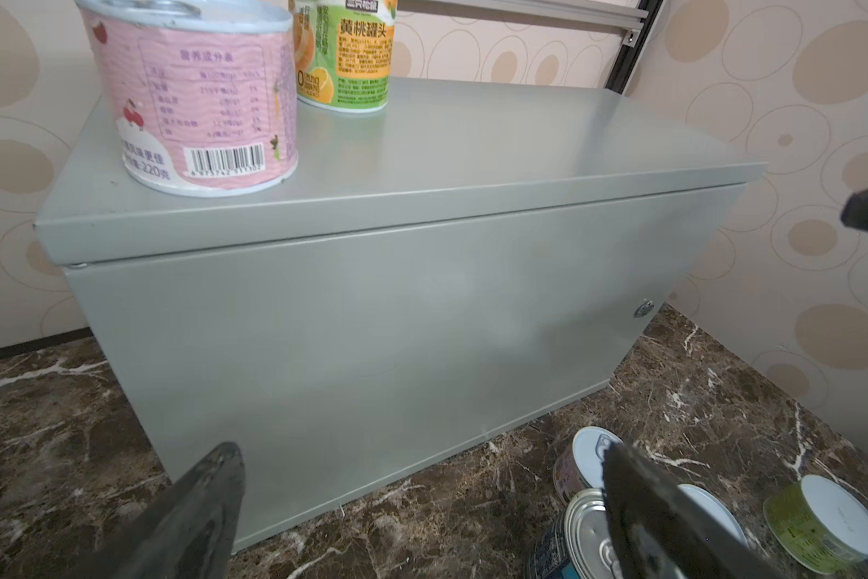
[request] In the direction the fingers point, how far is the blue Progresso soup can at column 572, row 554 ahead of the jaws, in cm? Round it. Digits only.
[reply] 10
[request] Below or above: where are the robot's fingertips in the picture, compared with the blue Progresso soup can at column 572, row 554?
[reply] above
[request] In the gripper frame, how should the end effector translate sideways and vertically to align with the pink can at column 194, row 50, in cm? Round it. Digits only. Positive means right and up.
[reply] (-8, 9)
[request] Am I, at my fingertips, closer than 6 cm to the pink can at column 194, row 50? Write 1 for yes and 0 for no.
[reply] 0
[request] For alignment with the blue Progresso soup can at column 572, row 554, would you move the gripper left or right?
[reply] right
